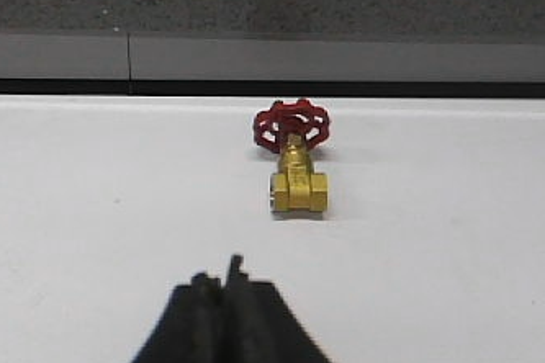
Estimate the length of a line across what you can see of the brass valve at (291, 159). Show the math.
True size ≈ 7.2 cm
Opposite edges: (291, 103), (291, 210)
Size in the image = 210 - 103 = 107 px
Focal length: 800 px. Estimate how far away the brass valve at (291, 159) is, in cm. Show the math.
Depth = focal length * true size / size in the image = 800 * 7.2 / 107 = 53.8 cm
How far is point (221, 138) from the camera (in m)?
0.56
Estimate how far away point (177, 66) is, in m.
0.59
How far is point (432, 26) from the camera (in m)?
0.56
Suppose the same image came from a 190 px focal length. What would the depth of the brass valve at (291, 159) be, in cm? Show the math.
Depth = focal length * true size / size in the image = 190 * 7.2 / 107 = 12.8 cm
